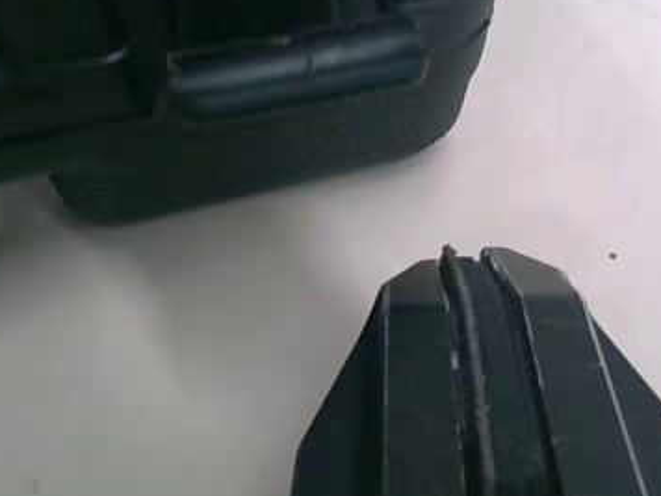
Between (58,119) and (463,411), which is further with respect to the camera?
(58,119)

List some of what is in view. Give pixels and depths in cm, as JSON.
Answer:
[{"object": "latch", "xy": [288, 62], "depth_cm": 9.9}]

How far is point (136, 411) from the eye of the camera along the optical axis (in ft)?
0.350

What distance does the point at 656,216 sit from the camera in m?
0.128

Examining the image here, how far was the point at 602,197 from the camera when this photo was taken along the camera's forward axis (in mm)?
130

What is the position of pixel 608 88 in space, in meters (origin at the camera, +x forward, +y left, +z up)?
(0.147, -0.058, 0.033)

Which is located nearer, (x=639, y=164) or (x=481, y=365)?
(x=481, y=365)

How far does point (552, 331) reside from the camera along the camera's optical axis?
6.6 centimetres

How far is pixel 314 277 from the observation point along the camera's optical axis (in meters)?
0.118

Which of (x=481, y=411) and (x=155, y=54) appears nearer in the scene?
(x=481, y=411)

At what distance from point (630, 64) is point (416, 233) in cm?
6.8

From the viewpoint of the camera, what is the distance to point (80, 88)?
0.311 feet

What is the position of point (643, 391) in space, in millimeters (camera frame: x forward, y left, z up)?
(63, -28, -13)

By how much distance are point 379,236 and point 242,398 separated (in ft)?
0.117

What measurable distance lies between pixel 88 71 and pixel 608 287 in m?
0.085

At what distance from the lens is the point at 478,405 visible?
0.201 ft

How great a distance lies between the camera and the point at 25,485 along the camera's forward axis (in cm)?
10.2

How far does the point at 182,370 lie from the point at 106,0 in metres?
0.051
